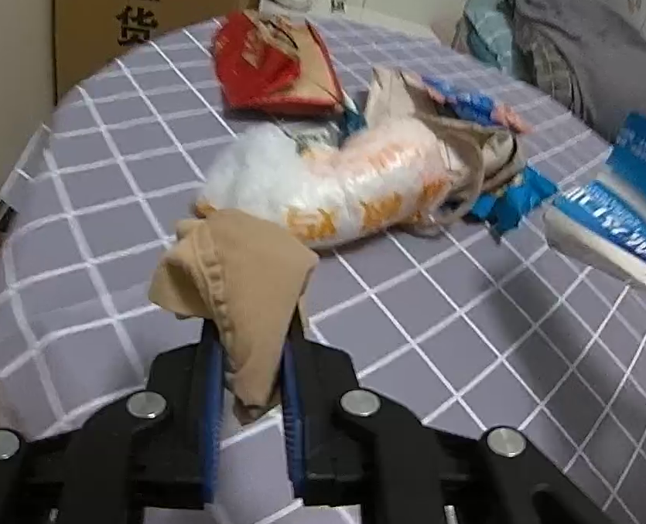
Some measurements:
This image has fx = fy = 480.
Along the viewing direction, how far away is the tan rag @ x=238, y=285?
a. 6.6 in
b. 4.2 in
c. 10.3 in
b

What's the range from the camera to the checked tablecloth @ x=475, y=317?
a. 19.8 in
b. 2.2 in
c. 9.6 in
d. 4.6 in
c

Distance of the spot at x=299, y=130 from the lens?
a. 12.3 in
b. 8.1 in
c. 5.3 in
d. 3.4 in
a

depth check: the spot at x=579, y=154 beyond the spot at x=550, y=430?
a. Yes
b. No
a

